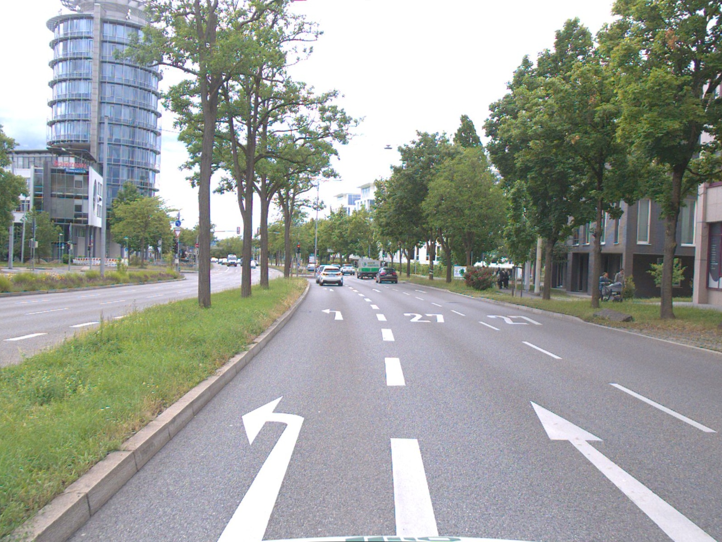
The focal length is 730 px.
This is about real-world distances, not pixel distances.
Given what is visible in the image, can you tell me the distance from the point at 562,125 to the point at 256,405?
75.4 ft

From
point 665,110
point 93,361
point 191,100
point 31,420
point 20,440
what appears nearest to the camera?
point 20,440

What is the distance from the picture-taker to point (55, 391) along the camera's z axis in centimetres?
702

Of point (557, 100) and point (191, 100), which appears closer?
point (557, 100)

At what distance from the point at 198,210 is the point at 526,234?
76.3ft

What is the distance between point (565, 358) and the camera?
12853mm

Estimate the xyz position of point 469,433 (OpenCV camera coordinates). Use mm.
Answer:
(1005, 1430, 6752)

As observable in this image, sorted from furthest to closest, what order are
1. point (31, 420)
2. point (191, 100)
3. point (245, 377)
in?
point (191, 100), point (245, 377), point (31, 420)

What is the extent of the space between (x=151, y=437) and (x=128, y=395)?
131 centimetres

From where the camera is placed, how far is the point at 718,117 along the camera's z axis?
19.8 meters

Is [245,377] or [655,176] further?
[655,176]

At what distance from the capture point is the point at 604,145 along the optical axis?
25.6 meters

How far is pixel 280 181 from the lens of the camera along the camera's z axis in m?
32.0

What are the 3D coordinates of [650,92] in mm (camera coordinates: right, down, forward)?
(7223, -4240, 18092)

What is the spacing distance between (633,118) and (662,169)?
27.0ft

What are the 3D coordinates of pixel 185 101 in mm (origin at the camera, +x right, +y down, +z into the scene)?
(-6387, -5865, 26558)

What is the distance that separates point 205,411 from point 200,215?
12.0 m

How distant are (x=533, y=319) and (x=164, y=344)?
15.8 m

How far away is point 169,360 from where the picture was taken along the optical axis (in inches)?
341

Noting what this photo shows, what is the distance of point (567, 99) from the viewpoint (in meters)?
23.8

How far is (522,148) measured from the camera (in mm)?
32819

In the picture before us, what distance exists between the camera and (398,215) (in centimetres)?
5776

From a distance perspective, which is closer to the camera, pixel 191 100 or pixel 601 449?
pixel 601 449
